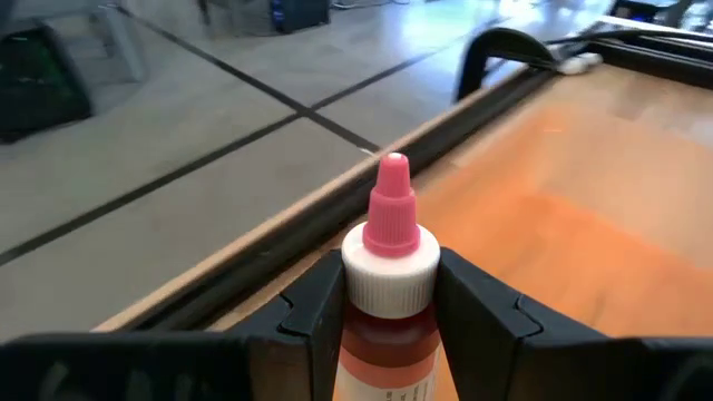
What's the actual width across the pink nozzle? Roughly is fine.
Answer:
0.01 m
